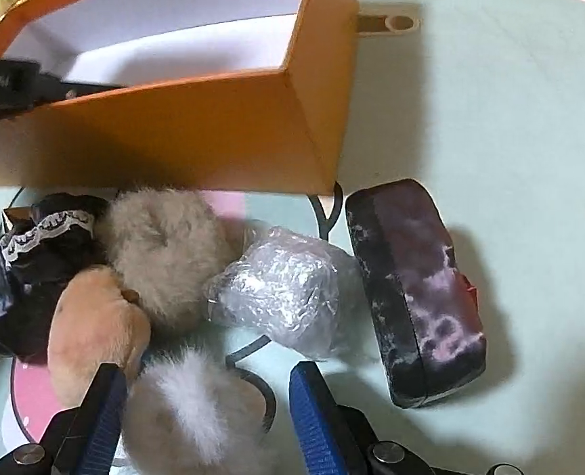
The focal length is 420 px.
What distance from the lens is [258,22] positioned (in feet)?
0.734

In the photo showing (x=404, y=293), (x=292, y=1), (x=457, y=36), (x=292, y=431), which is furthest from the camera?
(x=292, y=1)

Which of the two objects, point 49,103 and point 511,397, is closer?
point 511,397

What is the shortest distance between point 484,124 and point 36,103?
0.182 m

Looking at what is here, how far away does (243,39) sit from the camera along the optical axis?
0.221 meters

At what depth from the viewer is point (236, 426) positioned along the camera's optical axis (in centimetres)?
11.2

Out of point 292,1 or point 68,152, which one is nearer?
point 68,152

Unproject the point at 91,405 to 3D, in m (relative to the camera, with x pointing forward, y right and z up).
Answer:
(0.085, -0.047, -0.041)

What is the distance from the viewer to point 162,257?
0.137m

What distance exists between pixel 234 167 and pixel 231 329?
0.200 ft

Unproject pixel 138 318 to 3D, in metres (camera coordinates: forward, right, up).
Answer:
(0.124, -0.049, -0.026)

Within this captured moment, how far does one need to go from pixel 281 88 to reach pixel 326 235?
0.213 ft

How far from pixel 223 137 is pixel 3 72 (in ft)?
0.270

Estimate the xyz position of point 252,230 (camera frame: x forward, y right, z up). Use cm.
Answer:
(16.6, -1.6, 0.3)

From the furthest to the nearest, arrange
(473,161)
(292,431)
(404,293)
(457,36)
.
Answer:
(457,36) > (473,161) > (292,431) > (404,293)

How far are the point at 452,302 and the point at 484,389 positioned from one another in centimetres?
4.6

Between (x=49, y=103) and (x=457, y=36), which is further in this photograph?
(x=457, y=36)

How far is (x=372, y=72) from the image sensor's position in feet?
0.622

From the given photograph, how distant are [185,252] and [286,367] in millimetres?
53

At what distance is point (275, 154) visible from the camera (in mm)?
141

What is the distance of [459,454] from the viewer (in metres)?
0.112

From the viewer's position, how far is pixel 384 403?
0.126 meters

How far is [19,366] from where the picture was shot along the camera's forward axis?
16.5 centimetres
